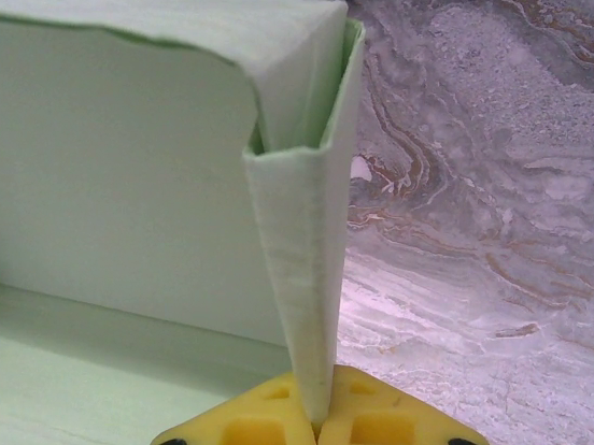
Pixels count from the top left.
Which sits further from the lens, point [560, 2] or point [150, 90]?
point [560, 2]
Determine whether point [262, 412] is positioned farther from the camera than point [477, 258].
no
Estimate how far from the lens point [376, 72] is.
12.2 inches
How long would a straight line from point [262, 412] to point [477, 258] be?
8.9 inches
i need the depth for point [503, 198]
10.3 inches
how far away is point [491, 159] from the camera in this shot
10.6 inches
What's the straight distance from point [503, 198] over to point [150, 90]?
9.2 inches
